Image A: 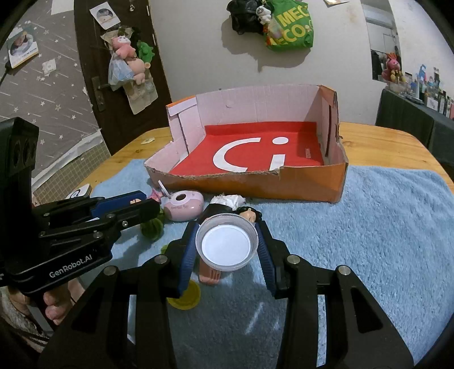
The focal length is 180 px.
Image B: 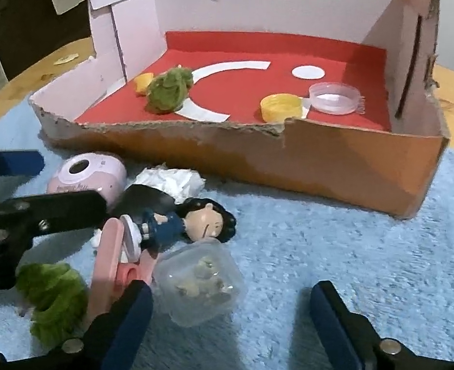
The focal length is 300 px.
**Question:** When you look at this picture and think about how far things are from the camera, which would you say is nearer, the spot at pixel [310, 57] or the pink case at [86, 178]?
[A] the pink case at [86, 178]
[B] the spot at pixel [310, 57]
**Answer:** A

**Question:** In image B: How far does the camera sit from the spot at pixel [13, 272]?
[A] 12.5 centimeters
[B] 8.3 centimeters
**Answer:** B

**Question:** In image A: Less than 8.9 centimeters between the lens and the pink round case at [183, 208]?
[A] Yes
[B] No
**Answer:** B

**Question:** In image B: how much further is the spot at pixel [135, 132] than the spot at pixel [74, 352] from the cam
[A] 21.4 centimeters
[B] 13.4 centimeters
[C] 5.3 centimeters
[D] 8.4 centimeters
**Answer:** D

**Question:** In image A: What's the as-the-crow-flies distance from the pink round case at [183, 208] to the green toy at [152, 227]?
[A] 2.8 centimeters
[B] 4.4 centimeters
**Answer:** B

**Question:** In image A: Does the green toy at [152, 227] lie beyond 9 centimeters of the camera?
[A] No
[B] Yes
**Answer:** B

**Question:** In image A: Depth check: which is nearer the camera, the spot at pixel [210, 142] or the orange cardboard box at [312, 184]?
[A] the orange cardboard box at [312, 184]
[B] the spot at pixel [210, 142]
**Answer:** A

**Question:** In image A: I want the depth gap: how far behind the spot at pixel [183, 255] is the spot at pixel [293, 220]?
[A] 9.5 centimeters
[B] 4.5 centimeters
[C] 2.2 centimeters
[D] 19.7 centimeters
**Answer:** A

